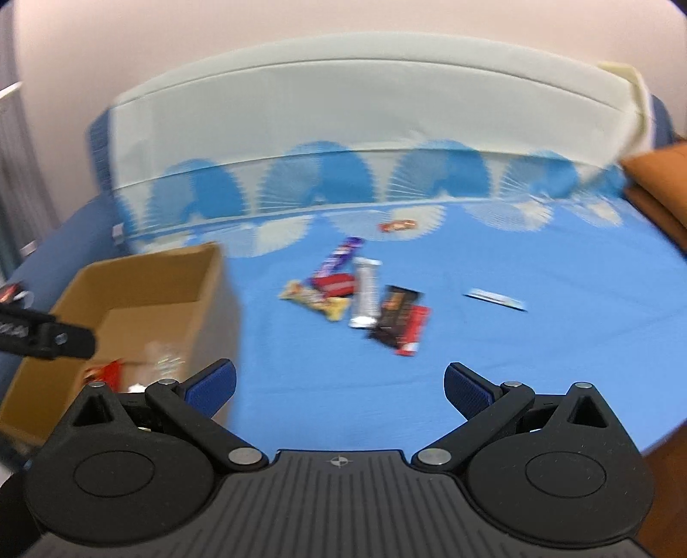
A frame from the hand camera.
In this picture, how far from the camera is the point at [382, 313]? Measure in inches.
18.6 inches
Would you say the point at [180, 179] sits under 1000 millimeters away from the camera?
yes
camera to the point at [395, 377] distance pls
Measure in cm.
39.7 centimeters
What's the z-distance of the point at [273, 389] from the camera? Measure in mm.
398 millimeters
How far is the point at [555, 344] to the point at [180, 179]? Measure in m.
0.823 meters
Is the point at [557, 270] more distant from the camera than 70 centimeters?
no
